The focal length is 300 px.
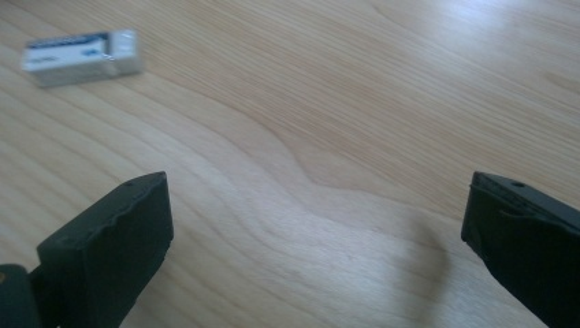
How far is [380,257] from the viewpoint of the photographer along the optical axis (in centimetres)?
10.2

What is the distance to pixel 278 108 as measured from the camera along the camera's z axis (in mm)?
129

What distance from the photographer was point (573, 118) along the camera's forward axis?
13.3cm

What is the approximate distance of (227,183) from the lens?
11.2cm

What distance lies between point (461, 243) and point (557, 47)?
0.127 metres

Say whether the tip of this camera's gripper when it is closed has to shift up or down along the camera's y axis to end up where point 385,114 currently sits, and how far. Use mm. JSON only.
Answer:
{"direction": "up", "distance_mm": 28}

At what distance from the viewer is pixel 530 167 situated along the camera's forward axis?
0.121 metres

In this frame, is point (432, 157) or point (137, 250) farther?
point (432, 157)

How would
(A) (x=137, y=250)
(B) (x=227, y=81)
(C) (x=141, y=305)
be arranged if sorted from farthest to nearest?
(B) (x=227, y=81)
(C) (x=141, y=305)
(A) (x=137, y=250)

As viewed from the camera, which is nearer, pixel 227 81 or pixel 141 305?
pixel 141 305

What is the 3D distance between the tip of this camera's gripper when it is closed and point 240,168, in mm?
29

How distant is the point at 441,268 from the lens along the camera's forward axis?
10.1 centimetres

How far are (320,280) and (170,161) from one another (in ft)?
0.234

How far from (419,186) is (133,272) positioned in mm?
99

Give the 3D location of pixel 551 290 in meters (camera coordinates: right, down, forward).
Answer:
(0.054, 0.026, 0.061)

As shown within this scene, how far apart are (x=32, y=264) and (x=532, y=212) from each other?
14.2 cm

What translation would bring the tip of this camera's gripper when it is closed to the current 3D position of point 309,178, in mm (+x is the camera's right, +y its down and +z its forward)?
(-1, -1, 2)

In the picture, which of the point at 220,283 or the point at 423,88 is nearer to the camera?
the point at 220,283

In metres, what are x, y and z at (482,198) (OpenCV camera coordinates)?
(0.049, 0.009, 0.076)

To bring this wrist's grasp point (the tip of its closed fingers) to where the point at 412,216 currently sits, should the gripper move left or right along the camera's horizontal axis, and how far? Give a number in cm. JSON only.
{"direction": "right", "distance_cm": 3.7}

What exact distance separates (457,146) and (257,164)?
83mm

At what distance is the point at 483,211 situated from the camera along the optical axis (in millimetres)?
76

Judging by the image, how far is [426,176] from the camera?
4.61 inches

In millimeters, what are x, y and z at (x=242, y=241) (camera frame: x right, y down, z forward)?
(-16, 27, 103)

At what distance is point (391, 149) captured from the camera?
122 millimetres

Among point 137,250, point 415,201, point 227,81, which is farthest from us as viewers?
point 227,81

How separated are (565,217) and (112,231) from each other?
0.092 m
